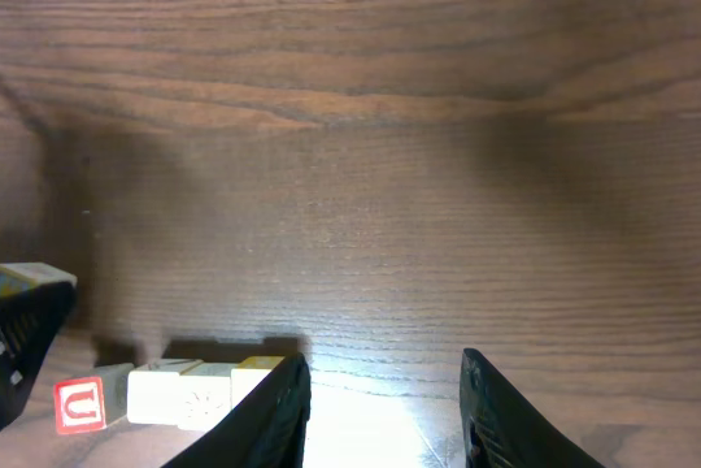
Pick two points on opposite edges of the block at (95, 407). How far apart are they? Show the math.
True size: about 3.3 cm
Edges: (91, 372), (98, 429)
Size in pixels = sqrt((98 - 91)^2 + (429 - 372)^2) = 57 px
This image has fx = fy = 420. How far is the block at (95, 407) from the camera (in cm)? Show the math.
Depth = focal length * true size / size in pixels = 420 * 3.3 / 57 = 24.3 cm
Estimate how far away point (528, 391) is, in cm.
24.9
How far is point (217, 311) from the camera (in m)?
0.268
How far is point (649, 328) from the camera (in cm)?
24.5
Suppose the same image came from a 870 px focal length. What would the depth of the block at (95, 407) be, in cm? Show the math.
Depth = focal length * true size / size in pixels = 870 * 3.3 / 57 = 50.4 cm
